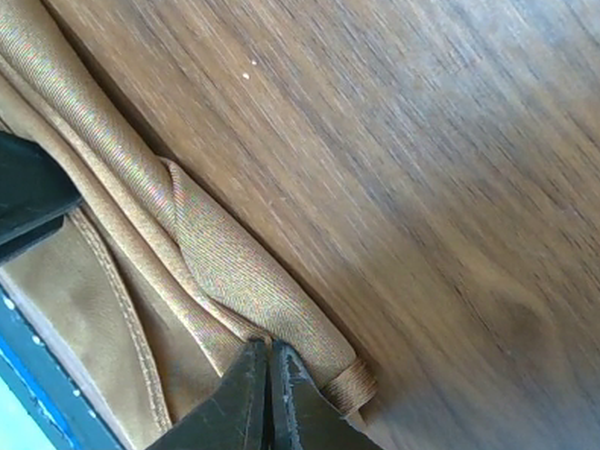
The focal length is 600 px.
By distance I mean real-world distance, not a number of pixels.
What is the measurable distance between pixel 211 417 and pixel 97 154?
3.20 inches

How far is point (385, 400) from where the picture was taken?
13.7 centimetres

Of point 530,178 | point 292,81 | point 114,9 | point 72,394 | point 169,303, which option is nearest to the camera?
point 530,178

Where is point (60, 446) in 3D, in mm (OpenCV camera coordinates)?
(-157, 144, 370)

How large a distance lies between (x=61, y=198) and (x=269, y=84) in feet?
0.23

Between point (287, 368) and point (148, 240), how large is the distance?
0.174 feet

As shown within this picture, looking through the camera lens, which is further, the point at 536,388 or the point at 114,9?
the point at 114,9

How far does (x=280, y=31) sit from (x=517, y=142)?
0.04 metres

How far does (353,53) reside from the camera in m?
0.10

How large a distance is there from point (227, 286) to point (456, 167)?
6.4cm

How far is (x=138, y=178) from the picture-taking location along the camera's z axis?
0.14m

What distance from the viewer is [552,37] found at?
8.0 cm

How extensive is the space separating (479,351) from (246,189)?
2.35 inches

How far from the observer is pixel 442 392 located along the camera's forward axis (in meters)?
0.12

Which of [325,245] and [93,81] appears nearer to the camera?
[325,245]

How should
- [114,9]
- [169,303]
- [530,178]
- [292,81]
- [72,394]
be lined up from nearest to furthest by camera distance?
[530,178] → [292,81] → [114,9] → [169,303] → [72,394]

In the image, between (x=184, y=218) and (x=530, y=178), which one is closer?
(x=530, y=178)

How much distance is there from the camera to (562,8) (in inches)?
3.06

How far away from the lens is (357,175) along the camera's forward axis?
0.11 meters

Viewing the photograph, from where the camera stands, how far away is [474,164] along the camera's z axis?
9.5 centimetres

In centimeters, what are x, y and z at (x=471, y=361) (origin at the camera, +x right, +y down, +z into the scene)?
(3.3, 2.6, 11.4)

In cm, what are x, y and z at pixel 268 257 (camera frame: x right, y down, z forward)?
(-0.7, 0.8, 13.6)

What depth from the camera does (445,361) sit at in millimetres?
119
